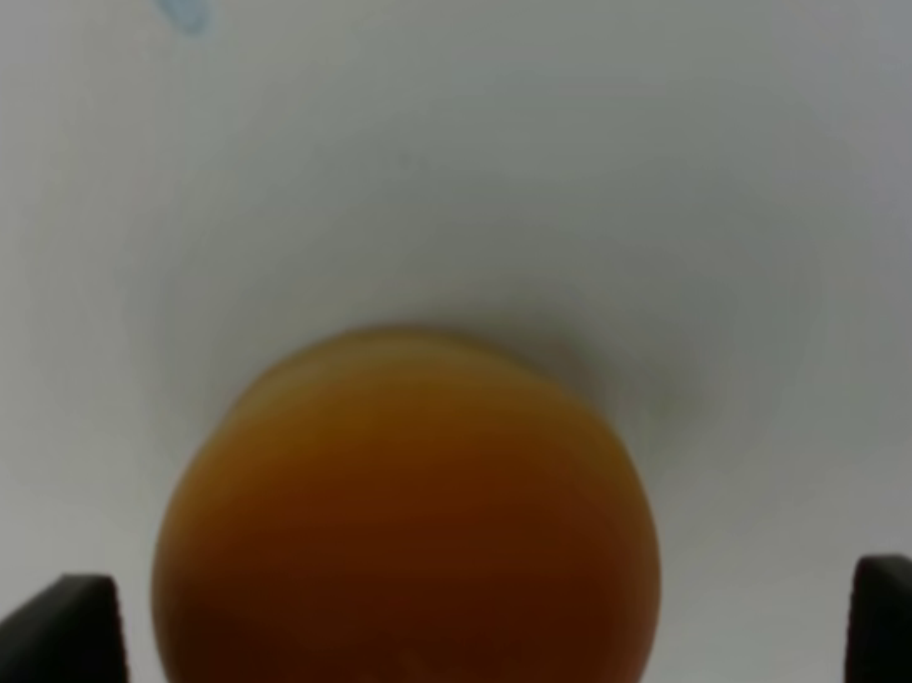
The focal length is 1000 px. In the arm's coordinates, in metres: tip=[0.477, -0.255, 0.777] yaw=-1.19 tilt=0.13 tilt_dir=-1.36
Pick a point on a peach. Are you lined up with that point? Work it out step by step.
Peach: at (405, 540)
Where the gripper would land: (489, 616)
Gap right in the image ≈ -0.010 m
Gap up in the image ≈ 0.008 m
Image right, in the arm's axes = (cos(yaw), sin(yaw)) = (cos(-1.19), sin(-1.19)) = (0.372, -0.928)
Image up, in the arm's axes = (-sin(yaw), cos(yaw)) = (0.928, 0.372)
Move = gap right × image right + gap up × image up = -0.010 × (0.372, -0.928) + 0.008 × (0.928, 0.372) = (0.004, 0.012) m
New position = tip + move = (0.477, -0.255) + (0.004, 0.012) = (0.481, -0.243) m
Distance to move = √(0.004² + 0.012²) = 0.013 m
Lined up (within 0.02 m)? 0.013 < 0.02, so yes
